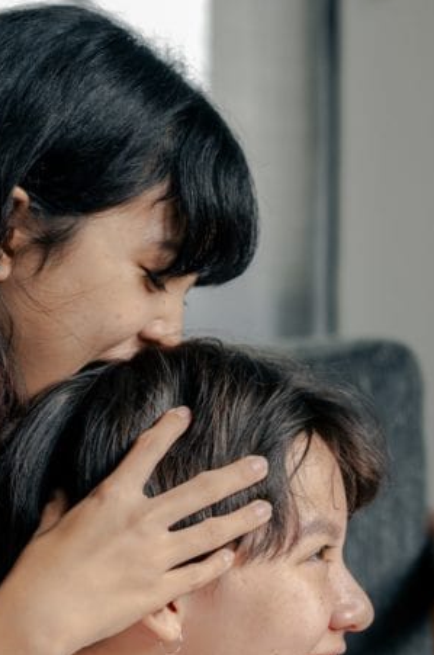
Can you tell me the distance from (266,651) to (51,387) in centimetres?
25

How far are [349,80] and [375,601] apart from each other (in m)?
0.65

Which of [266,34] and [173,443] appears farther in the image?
[266,34]

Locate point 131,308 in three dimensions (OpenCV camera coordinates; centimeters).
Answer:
(-6, -1, 116)

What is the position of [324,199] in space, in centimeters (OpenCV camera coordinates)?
(12, -14, 182)

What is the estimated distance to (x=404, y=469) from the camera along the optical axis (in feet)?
4.97

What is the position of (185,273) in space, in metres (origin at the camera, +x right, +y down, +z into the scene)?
(-0.02, -0.04, 1.19)

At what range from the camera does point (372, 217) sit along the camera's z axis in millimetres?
1846

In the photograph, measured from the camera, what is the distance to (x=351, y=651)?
1.47 m

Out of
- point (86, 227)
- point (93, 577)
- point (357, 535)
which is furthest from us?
point (357, 535)

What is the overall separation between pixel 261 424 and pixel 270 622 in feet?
0.44

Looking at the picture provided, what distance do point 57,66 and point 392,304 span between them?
774 millimetres

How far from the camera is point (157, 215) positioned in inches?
46.2

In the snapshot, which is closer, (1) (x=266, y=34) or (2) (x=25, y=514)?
(2) (x=25, y=514)

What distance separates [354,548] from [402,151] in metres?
0.55

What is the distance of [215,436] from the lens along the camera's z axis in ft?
3.51

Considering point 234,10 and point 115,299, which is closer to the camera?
point 115,299

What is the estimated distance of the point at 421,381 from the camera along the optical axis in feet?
5.22

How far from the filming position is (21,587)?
3.14 ft

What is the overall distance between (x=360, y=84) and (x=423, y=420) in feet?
1.41

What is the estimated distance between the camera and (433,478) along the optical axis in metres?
1.83

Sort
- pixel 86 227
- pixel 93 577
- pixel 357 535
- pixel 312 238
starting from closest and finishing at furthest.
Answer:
pixel 93 577
pixel 86 227
pixel 357 535
pixel 312 238

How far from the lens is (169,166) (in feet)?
3.85
